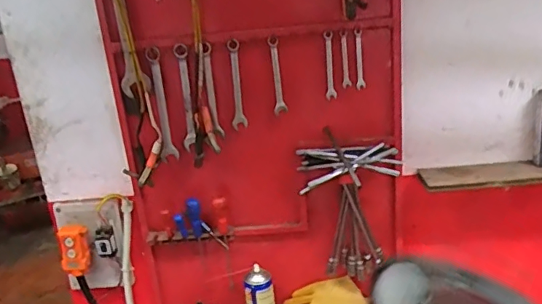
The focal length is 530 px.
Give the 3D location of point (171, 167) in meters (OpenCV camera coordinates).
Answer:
(-0.210, 0.033, 1.118)

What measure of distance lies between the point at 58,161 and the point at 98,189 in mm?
102

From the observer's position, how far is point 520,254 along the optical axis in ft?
3.973

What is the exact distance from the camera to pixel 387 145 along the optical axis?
1.069m

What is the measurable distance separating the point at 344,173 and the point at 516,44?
435mm

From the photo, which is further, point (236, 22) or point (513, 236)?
point (513, 236)

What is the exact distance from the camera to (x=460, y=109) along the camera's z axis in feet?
3.575

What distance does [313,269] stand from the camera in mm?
1216

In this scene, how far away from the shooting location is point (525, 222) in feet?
3.842

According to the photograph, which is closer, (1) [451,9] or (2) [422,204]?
(1) [451,9]

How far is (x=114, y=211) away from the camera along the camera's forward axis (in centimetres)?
115.4

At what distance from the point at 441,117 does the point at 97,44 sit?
2.434 ft

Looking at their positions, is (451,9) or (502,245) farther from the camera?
(502,245)

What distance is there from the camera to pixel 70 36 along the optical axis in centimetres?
106.6

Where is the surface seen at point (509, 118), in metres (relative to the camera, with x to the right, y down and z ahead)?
(0.491, -0.068, 1.090)

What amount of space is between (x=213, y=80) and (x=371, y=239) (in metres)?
0.479

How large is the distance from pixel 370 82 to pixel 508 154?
0.352 meters

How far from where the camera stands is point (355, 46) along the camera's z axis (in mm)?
1026

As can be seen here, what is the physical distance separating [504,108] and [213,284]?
73.9cm

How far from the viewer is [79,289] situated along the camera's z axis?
1213mm

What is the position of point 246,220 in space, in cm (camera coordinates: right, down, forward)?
(-5.4, 15.0, 117.0)
